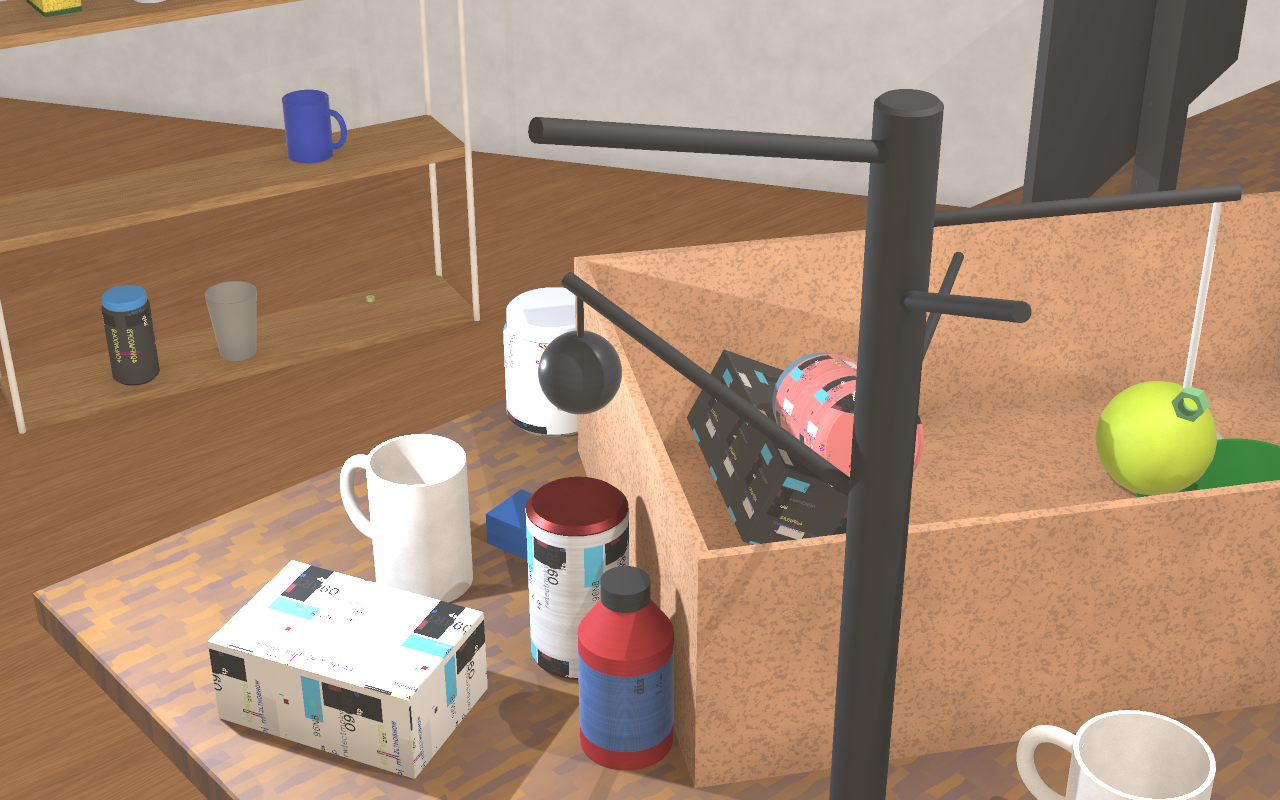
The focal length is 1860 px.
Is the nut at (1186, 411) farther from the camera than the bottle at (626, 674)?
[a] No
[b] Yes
a
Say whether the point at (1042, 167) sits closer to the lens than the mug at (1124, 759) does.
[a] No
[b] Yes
a
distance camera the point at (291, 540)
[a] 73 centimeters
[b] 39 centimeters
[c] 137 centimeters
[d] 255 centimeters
c
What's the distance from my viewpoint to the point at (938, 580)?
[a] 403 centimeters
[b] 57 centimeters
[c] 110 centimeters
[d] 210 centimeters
c
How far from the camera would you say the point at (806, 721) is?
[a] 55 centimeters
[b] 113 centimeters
b
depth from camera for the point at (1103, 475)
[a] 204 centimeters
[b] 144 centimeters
b
